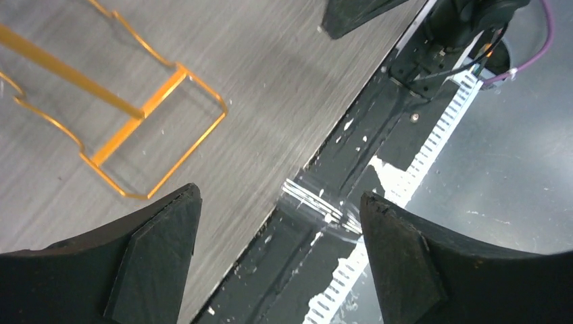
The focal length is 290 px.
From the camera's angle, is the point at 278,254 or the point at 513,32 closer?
the point at 278,254

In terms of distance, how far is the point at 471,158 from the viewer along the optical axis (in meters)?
0.386

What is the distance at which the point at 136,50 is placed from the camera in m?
0.388

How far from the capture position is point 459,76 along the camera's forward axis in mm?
403

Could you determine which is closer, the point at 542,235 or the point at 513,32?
the point at 542,235

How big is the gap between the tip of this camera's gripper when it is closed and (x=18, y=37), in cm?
18.2

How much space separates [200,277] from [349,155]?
23.8 cm

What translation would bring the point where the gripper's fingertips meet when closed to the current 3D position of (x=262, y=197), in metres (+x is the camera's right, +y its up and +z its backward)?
(-0.027, -0.025, -0.219)

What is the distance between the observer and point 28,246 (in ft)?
1.139

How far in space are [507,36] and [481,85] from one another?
0.090m

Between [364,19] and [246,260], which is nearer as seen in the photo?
[364,19]

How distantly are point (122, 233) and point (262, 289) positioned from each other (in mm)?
296

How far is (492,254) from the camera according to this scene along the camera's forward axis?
6.7 cm

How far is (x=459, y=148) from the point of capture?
0.387 metres

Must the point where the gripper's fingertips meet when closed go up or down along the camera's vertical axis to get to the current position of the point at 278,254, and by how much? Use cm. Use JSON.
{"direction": "down", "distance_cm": 9.5}

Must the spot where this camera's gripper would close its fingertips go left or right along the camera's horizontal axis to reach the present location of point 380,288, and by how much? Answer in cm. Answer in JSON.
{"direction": "right", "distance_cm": 4.1}

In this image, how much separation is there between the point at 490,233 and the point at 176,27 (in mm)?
497

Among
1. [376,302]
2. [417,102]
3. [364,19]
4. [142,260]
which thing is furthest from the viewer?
[417,102]

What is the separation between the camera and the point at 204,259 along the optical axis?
1.162 ft

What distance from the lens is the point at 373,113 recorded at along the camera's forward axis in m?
0.391

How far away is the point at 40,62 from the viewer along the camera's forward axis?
191 mm

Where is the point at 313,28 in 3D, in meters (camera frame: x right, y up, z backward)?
(0.037, 0.187, -0.405)

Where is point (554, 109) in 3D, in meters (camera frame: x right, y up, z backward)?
(0.372, 0.075, -0.402)

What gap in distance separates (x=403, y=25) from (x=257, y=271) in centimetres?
38.9

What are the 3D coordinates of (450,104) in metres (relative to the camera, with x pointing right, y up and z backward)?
(0.223, 0.080, -0.395)

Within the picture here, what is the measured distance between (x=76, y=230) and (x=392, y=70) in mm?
452

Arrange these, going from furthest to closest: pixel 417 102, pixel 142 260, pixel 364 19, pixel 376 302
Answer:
pixel 417 102
pixel 376 302
pixel 364 19
pixel 142 260
